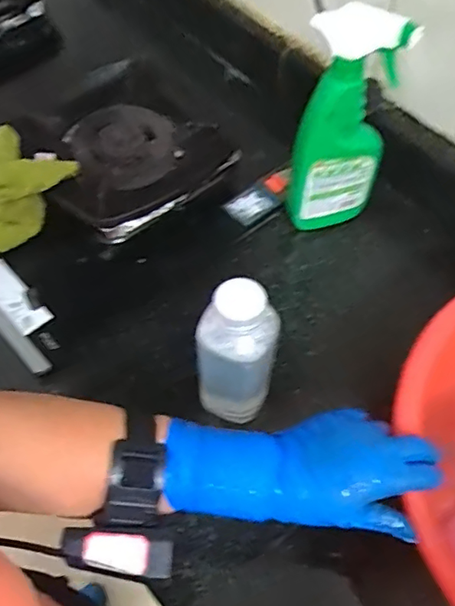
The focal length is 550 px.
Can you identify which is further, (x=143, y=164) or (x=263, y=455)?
(x=143, y=164)

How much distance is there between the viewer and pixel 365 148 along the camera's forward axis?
607 millimetres

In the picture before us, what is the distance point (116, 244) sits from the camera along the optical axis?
2.171 ft

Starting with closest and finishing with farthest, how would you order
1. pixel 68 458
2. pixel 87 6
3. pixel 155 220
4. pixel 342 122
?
pixel 68 458 → pixel 342 122 → pixel 155 220 → pixel 87 6

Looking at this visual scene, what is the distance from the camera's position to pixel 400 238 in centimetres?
68.2

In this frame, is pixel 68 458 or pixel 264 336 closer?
pixel 68 458

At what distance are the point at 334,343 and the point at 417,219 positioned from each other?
192 mm

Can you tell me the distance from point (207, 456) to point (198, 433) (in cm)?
1.8

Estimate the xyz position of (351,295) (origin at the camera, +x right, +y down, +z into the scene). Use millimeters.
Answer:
(147, -7, 650)

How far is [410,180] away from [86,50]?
1.831ft

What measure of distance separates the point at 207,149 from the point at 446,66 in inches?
10.89

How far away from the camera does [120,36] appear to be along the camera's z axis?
90.8 cm

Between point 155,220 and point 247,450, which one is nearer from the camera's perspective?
point 247,450

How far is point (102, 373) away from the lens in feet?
1.889

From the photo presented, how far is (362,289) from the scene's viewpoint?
2.140ft

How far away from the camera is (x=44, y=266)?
0.642 m

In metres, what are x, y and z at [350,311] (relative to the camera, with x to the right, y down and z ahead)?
(0.142, 0.011, 0.638)

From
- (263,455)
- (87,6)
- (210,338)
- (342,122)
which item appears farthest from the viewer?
(87,6)

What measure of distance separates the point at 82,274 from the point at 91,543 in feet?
1.230

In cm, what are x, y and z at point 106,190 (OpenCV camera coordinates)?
(-14.1, -13.1, 66.4)

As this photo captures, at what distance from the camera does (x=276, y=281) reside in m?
0.655

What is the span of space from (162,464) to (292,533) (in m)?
0.220

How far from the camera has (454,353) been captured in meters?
0.561
